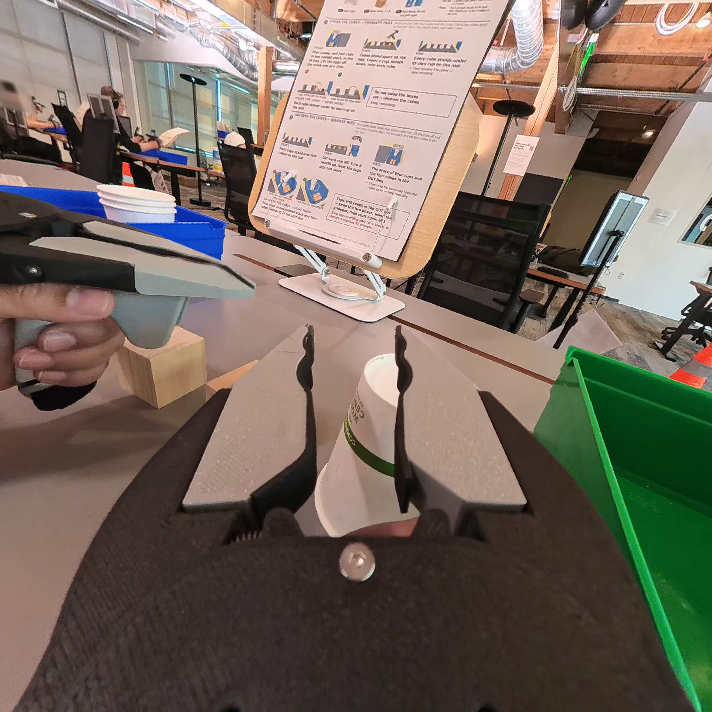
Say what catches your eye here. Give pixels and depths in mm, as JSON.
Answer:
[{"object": "document stand", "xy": [343, 293], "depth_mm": 580}, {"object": "wooden cube", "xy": [161, 369], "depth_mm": 245}]

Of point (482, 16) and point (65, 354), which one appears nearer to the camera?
point (65, 354)

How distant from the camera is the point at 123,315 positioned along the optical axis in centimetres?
17.4

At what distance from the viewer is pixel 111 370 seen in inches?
11.31

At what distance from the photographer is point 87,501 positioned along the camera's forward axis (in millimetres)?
184

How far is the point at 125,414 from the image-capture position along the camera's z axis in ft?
0.805

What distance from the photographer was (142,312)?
0.176m

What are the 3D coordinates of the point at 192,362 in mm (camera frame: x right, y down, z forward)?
(-149, 6, 272)

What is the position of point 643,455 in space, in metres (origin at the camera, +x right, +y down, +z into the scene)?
(0.284, 0.098, 0.295)

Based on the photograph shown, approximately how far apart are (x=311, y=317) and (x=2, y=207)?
34.9cm

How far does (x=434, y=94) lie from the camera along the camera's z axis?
40.1 centimetres

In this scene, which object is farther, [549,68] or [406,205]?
[549,68]

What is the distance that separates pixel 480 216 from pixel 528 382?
114.9cm

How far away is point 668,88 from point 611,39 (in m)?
1.400

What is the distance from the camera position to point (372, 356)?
411 millimetres

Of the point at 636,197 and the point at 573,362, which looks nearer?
the point at 573,362

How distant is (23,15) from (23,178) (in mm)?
7624

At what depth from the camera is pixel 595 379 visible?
0.974ft
